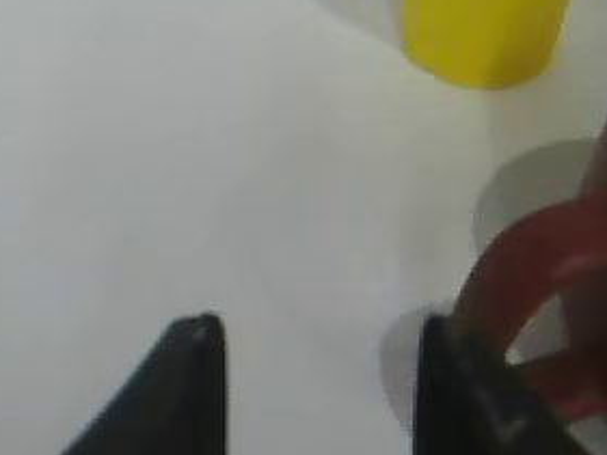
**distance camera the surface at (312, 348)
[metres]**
I'd estimate 0.253 m.

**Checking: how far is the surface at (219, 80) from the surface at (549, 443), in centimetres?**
They're about 24.3 cm apart.

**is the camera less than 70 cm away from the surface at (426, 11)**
Yes

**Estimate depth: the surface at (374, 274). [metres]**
Around 0.269 m.

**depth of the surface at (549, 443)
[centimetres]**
Somewhere near 9.2 cm.

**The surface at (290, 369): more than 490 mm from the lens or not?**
No

